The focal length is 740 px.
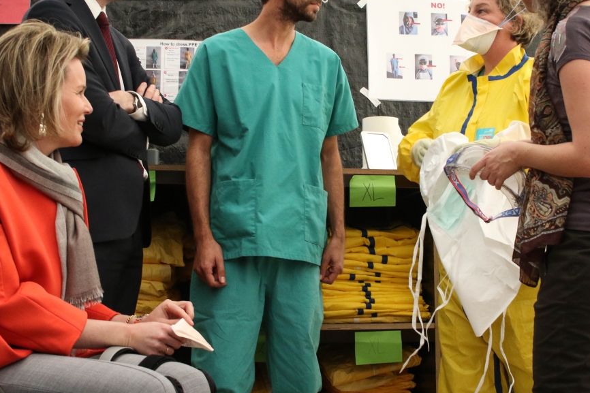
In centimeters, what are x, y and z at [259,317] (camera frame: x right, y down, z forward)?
(-10, 35, 214)

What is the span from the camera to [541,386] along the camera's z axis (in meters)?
1.44

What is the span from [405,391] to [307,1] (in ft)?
4.60

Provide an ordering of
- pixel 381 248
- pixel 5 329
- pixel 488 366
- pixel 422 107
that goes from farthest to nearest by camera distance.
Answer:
pixel 422 107 > pixel 381 248 > pixel 488 366 > pixel 5 329

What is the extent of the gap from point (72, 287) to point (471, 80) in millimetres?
1586

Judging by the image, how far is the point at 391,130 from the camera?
3.06m

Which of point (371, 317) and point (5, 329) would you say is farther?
point (371, 317)

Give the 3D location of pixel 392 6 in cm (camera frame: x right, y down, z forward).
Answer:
(44, -87, 339)

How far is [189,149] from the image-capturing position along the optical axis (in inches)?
88.9

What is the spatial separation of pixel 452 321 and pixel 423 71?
1.46 m

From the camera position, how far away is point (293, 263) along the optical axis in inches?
85.3

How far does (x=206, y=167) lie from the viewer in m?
2.23

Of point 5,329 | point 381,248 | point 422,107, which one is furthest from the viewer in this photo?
point 422,107

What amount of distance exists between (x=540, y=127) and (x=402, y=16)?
196 centimetres

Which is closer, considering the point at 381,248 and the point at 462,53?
the point at 381,248

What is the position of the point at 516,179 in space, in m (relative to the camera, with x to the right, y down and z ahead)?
(0.56, -0.04, 1.89)

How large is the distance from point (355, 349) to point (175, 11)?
1.65m

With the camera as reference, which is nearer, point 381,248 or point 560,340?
point 560,340

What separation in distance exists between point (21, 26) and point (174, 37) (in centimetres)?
173

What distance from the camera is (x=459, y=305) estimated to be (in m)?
2.30

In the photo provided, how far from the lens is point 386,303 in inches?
102

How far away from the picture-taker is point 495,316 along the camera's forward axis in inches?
83.1

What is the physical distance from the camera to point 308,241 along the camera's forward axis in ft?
7.11
